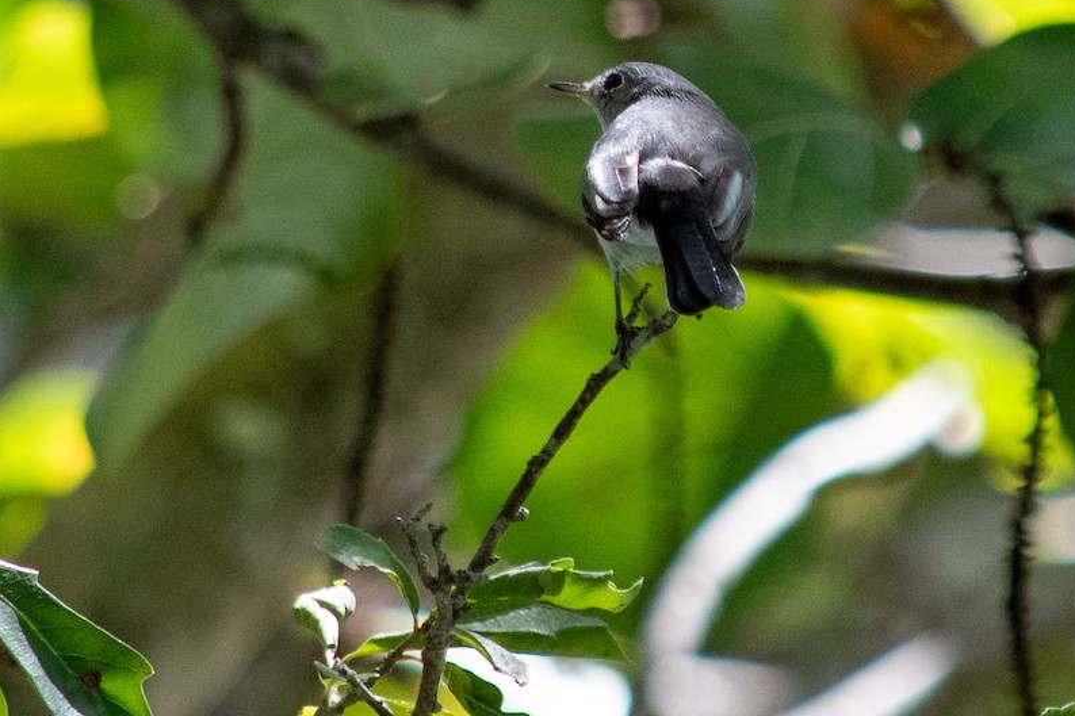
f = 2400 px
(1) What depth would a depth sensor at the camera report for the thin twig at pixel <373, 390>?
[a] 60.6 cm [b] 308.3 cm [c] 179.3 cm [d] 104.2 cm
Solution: d
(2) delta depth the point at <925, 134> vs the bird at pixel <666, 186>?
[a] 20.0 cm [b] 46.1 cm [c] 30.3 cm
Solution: c
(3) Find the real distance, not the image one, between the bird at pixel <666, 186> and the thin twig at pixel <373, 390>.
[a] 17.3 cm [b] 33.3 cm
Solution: b
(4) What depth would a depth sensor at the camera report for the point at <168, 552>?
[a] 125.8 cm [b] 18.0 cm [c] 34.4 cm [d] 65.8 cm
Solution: a
